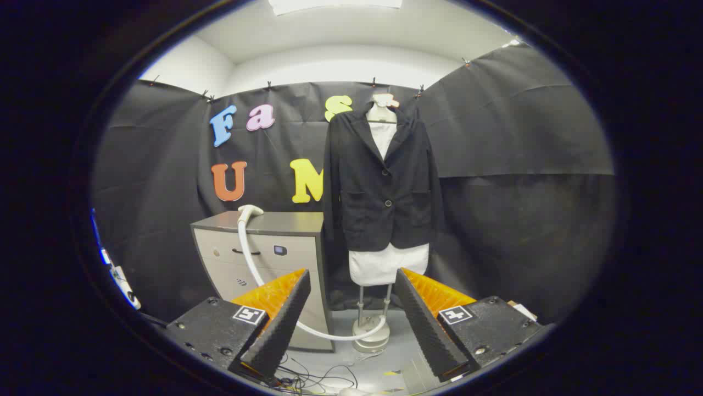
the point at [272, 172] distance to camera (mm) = 1025
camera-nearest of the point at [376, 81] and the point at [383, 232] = point at [383, 232]
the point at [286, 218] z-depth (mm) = 688
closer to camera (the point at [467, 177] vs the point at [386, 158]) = point at [386, 158]
